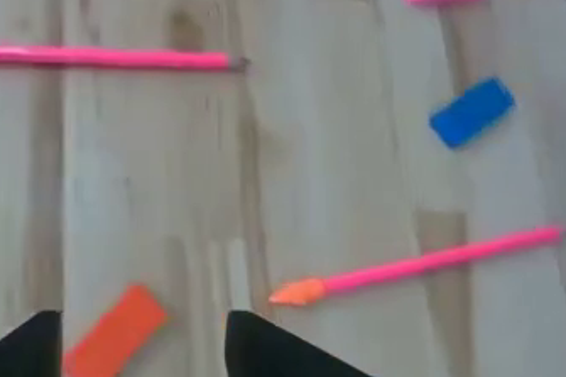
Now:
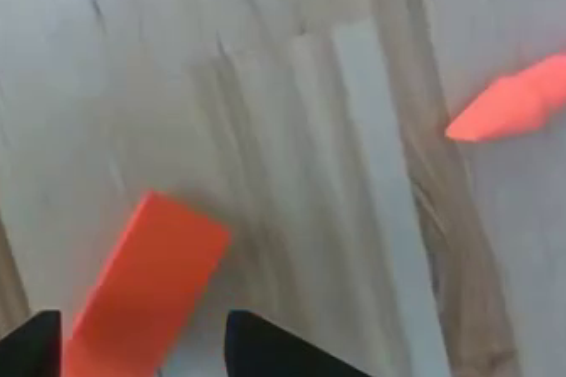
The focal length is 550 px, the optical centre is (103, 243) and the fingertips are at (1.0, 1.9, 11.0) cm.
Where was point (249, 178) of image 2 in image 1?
[180, 294]
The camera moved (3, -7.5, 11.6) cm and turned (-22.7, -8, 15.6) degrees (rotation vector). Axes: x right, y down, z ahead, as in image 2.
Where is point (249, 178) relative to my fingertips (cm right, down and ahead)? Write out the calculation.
Same point in image 1: (180, 294)
Lens distortion: small
Without the rotation = (180, 294) rotated by (22.7, 8, -15.6) degrees = (247, 35)
Parallax in y = 35 - 178 = -143 px
Pixels from centre = 35 - 243 = -208 px
Depth = (focal length * move down - pixels from centre * move ahead) / parallax = (550 * (-7.5) - (-208) * 11.6) / (-143) = (-4125 - (-2412.8)) / (-143) = -1712.2 / (-143) = 12.0 cm
Right of the camera = (x - centre x) * depth / focal length = (249 - 103) * 12.0 / 550 = 3.2 cm
Down from the camera = (y - centre y) * depth / focal length = (178 - 243) * 12.0 / 550 = -1.4 cm
Offset = (right, down, depth) - fingertips = (3.2, -1.4, 12.0) - (1.0, 1.9, 11.0) = (2.2, -3.3, 1.0) cm
Is that point where the fingertips would close? no
